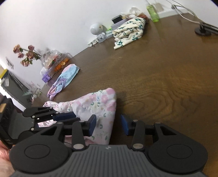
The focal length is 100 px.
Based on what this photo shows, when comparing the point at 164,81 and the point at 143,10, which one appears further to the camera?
the point at 143,10

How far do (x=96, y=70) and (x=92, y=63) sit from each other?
0.087 m

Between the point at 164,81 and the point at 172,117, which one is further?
the point at 164,81

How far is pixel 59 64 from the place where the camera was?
0.831 metres

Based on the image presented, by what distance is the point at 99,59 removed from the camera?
1.328 feet

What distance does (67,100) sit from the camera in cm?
34.7

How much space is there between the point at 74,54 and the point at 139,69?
0.792m

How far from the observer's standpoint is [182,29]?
21.8cm

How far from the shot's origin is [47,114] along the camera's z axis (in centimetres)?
20.0

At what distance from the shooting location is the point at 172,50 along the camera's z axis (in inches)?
7.70

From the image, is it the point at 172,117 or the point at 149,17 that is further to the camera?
the point at 149,17

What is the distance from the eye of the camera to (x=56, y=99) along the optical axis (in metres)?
0.424

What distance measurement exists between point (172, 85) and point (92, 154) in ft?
0.537

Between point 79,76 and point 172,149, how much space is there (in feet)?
1.369

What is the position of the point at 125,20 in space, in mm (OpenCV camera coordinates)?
(87, -385, 447)

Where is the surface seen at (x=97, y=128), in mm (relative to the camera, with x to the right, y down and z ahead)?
(-16, 53, 140)

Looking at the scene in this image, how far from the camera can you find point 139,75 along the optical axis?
8.36 inches
